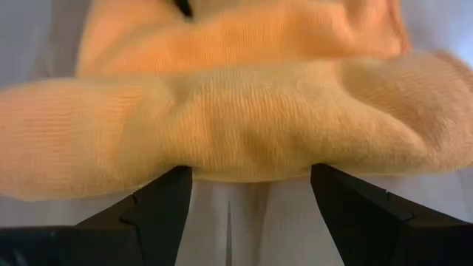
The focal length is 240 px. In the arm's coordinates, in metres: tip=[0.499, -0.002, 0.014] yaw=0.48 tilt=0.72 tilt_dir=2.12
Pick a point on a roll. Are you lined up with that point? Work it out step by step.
Roll: at (244, 162)
Where the gripper would land if lowered vertically: (259, 174)
Offset right in the picture ≈ -0.007 m
Offset up in the picture ≈ 0.005 m
Picture right, in the arm's axes = (cos(yaw), sin(yaw)) = (cos(0.48), sin(0.48)) = (0.887, 0.462)
Picture up, in the arm's axes = (-sin(yaw), cos(yaw)) = (-0.462, 0.887)
Move = offset right × picture right + offset up × picture up = -0.007 × (0.887, 0.462) + 0.005 × (-0.462, 0.887) = (-0.009, 0.001) m
Goal = tip + move = (0.499, -0.002) + (-0.009, 0.001) = (0.490, -0.001) m
Distance to move = √((-0.009)² + 0.001²) = 0.009 m
Lined up (within 0.02 m)? 0.009 < 0.02, so yes
